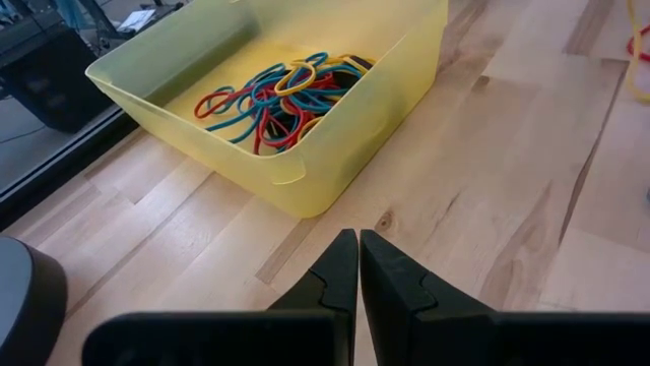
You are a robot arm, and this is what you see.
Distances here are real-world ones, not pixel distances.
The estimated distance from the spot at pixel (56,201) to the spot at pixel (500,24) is 42.3 centimeters.
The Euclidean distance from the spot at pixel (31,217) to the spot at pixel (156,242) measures 14.6 centimeters.
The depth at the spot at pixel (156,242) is 22.4 centimeters.
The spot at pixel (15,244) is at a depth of 21.3 centimeters.
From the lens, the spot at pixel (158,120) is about 23.1 centimeters away.
